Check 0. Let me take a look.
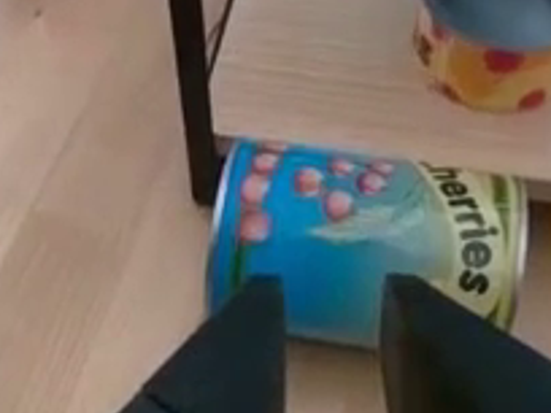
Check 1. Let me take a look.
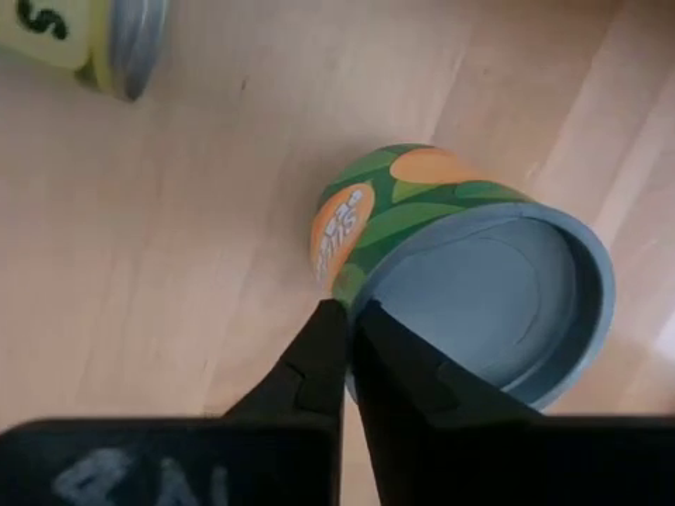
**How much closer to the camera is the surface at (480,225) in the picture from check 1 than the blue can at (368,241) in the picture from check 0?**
7.1 in.

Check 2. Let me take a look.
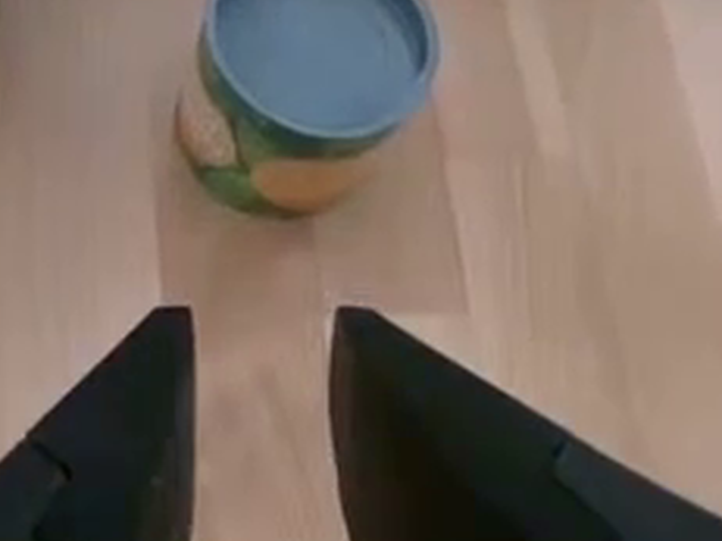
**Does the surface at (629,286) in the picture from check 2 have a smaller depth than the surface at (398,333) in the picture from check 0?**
No.

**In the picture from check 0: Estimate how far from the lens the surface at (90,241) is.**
13.8 in.

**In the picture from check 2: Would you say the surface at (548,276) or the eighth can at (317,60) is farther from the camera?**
The surface at (548,276).

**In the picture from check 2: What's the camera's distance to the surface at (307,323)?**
11.9 in.

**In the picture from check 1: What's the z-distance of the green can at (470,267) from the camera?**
4.6 in.

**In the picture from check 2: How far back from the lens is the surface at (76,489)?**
2.6 in.

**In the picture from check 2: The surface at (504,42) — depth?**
14.3 in.

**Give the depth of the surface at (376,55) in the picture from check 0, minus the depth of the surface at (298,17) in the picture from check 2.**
3.1 in.

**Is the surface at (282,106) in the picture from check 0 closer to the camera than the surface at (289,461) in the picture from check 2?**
No.

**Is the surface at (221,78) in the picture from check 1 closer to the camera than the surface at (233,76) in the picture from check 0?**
Yes.

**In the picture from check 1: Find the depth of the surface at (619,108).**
7.2 in.

